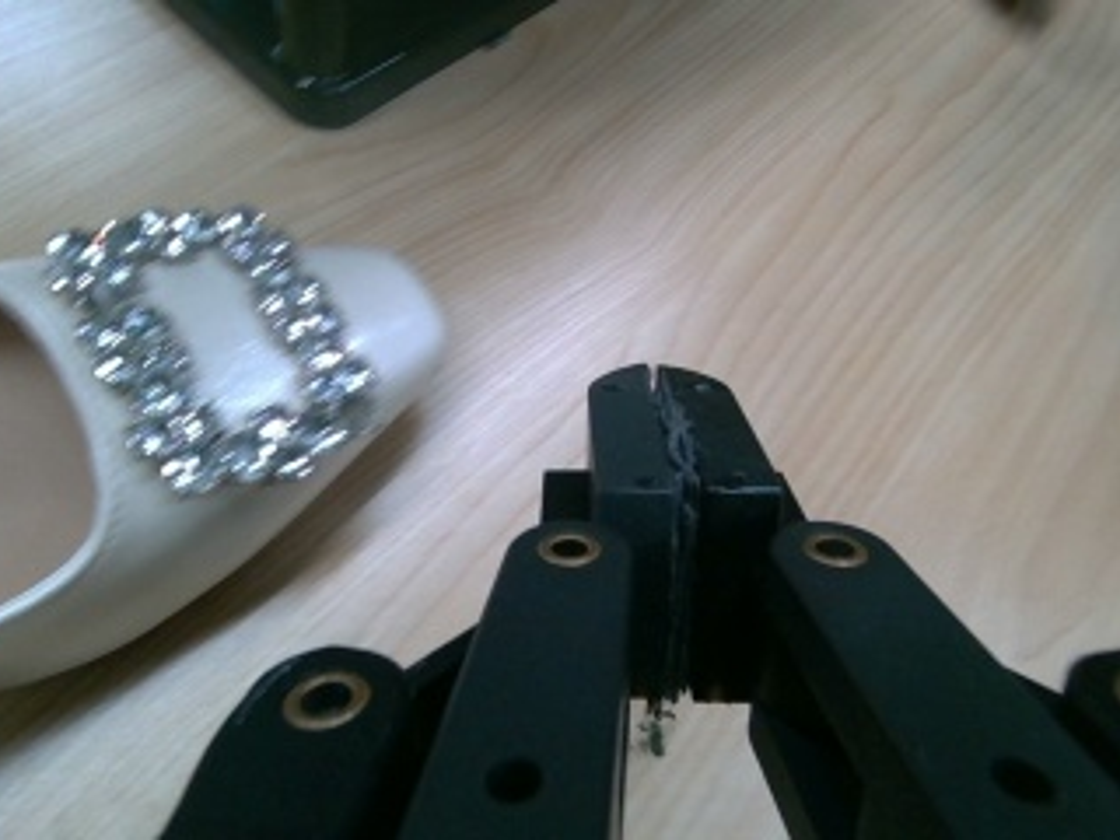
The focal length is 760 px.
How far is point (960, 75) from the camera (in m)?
0.292
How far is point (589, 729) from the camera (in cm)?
5.3
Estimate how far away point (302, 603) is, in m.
0.154
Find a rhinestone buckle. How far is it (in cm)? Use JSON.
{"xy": [204, 453], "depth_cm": 11.9}
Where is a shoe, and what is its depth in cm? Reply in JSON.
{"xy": [96, 425], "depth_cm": 11.3}
